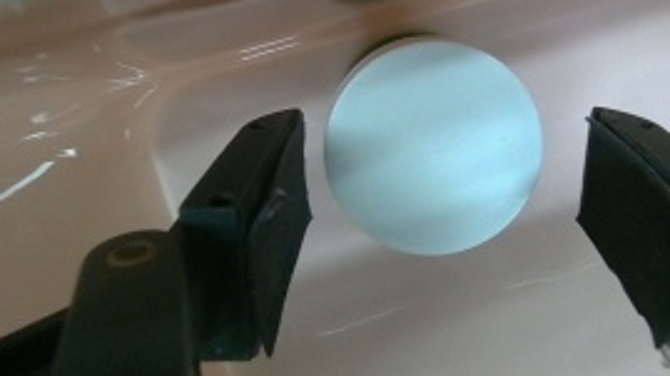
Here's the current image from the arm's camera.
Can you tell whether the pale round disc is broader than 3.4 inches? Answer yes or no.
no
